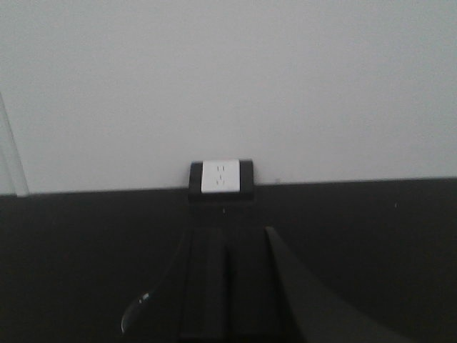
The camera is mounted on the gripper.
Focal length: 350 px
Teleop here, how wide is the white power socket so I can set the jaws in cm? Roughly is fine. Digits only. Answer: 8
